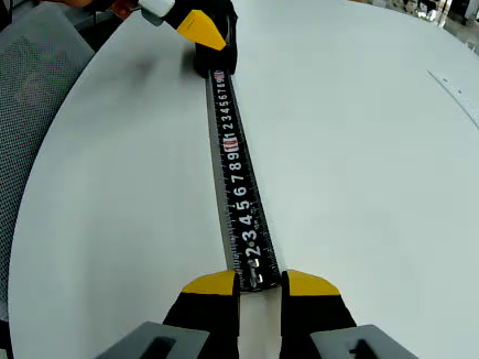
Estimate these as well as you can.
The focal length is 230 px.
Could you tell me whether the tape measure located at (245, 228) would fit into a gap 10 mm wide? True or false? False
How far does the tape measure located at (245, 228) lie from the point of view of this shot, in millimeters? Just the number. 124
